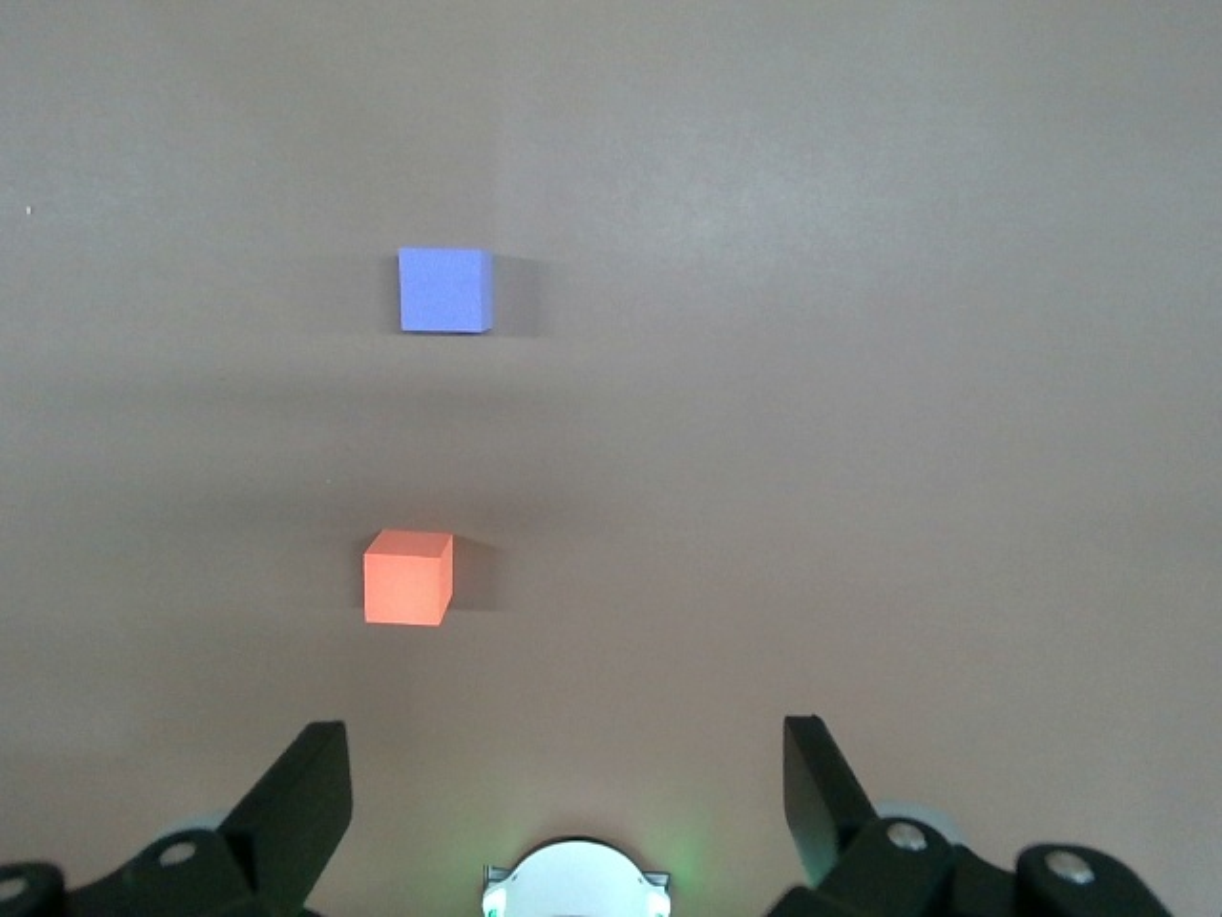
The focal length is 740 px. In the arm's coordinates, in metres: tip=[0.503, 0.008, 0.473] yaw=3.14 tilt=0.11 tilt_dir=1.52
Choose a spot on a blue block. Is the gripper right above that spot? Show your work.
Blue block: pixel (443, 281)
Going straight down, the gripper lands at: (600, 404)
Error right in the picture ≈ -0.113 m
Error up in the picture ≈ 0.103 m
Picture right, in the arm's axes = (cos(yaw), sin(yaw)) = (cos(3.14), sin(3.14)) = (-1.000, 0.002)
Picture up, in the arm's axes = (-sin(yaw), cos(yaw)) = (-0.002, -1.000)
Move = error right × picture right + error up × picture up = -0.113 × (-1.000, 0.002) + 0.103 × (-0.002, -1.000) = (0.113, -0.103) m
Target = tip + move = (0.503, 0.008) + (0.113, -0.103) = (0.616, -0.095) m
Length of the move = √(0.113² + (-0.103)²) = 0.153 m
Lined up (within 0.02 m)? 0.153 ≥ 0.02, so no
